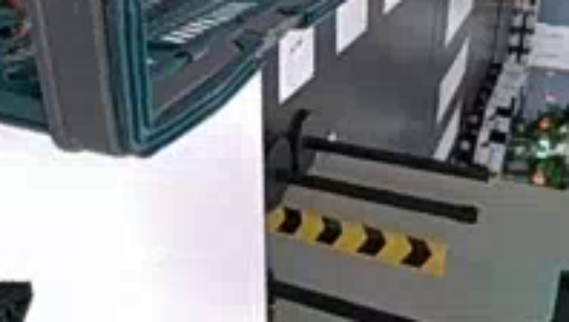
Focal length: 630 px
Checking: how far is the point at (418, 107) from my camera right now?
Approximately 588 cm.

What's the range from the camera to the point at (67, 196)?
Approximately 44 cm.

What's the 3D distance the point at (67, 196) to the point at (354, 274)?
Approximately 240 cm.

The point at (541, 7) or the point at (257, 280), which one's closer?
The point at (257, 280).

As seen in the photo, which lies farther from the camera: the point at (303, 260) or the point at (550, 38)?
The point at (550, 38).

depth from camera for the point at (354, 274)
Approximately 275 cm.

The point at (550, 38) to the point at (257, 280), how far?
Approximately 1418 cm.

